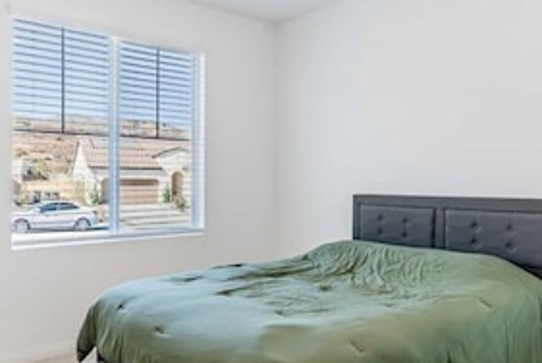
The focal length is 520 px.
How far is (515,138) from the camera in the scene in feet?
10.1

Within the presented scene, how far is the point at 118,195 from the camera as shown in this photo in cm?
400

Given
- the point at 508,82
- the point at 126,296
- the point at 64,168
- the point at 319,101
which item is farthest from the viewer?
the point at 319,101

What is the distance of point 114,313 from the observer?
2419 mm

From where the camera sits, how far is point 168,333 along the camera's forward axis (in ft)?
6.71

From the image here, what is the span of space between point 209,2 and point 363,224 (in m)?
2.20

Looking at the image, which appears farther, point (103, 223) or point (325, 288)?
point (103, 223)

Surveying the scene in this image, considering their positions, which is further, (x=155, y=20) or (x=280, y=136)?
(x=280, y=136)

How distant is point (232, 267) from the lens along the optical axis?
3131 millimetres

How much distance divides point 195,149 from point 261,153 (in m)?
0.66

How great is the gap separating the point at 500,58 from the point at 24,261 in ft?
10.9

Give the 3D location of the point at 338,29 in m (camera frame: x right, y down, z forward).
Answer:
(0.56, -1.25, 4.27)

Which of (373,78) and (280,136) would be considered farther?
(280,136)

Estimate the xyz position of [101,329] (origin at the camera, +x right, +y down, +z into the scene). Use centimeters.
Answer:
(-79, 69, 248)

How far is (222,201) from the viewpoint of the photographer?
14.9 ft

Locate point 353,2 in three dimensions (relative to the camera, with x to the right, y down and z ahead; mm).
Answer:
(668, -1430, 4127)

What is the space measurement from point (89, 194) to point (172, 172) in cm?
71

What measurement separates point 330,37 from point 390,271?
2.18m

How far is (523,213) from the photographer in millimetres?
2974

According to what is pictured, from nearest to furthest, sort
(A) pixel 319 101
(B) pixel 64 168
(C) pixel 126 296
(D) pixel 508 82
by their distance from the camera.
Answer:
1. (C) pixel 126 296
2. (D) pixel 508 82
3. (B) pixel 64 168
4. (A) pixel 319 101

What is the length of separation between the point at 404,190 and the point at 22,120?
8.73 ft

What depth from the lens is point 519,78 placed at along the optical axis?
10.0 feet

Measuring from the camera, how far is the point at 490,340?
2234mm
